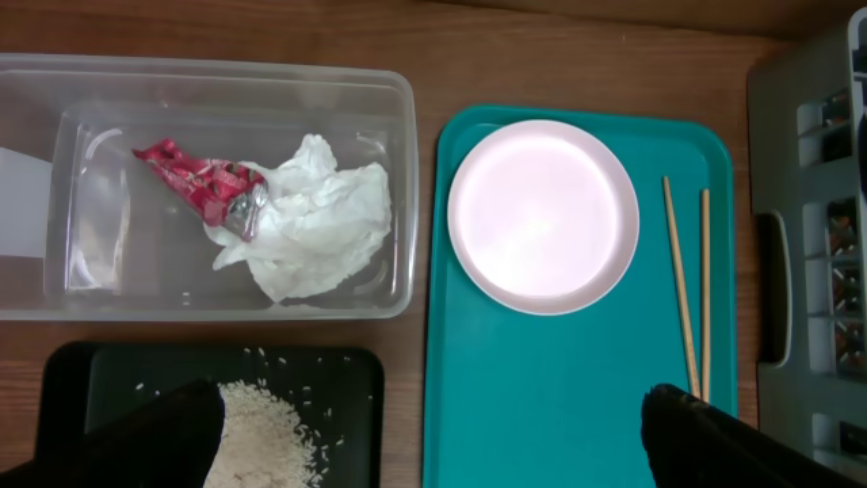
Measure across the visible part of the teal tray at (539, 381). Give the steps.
Actual size ≈ 30.6 cm
Edge pixels: (429, 296), (733, 302)
Apparent size = sqrt((733 - 429)^2 + (302 - 296)^2) = 304 px
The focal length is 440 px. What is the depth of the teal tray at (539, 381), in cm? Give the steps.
Distance from the camera = focal length * actual size / apparent size = 440 * 30.6 / 304 = 44.3 cm
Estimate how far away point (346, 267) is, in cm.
38.7
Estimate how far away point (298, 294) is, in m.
0.380
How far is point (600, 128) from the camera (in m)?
0.447
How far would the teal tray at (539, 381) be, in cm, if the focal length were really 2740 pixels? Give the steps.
Distance from the camera = focal length * actual size / apparent size = 2740 * 30.6 / 304 = 275.8 cm
